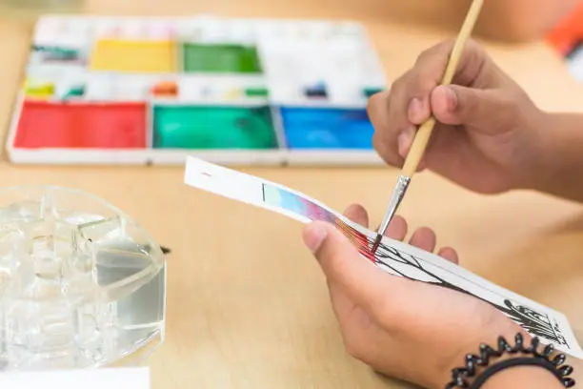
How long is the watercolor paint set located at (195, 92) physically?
around 240 millimetres
